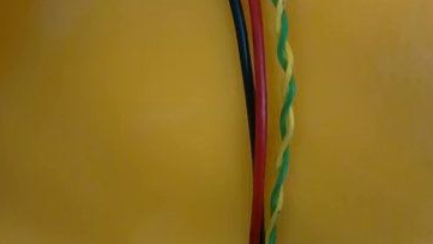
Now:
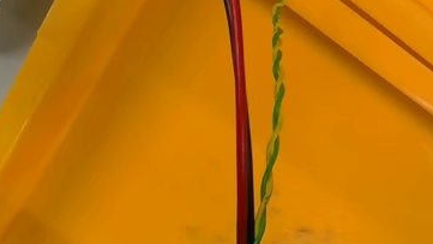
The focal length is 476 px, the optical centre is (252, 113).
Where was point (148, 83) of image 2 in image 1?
out of view
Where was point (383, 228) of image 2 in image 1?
out of view
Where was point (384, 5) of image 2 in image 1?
out of view
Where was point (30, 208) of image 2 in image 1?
out of view
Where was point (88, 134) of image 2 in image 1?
out of view
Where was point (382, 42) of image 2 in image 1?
out of view
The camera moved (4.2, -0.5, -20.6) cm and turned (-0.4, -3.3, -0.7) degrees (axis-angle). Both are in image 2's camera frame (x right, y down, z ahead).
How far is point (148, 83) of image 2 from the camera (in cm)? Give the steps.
In image 1: out of view, so can't triangulate
Depth ~ 28.6 cm
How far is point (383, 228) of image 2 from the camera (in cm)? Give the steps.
In image 1: out of view, so can't triangulate
Depth ~ 30.0 cm
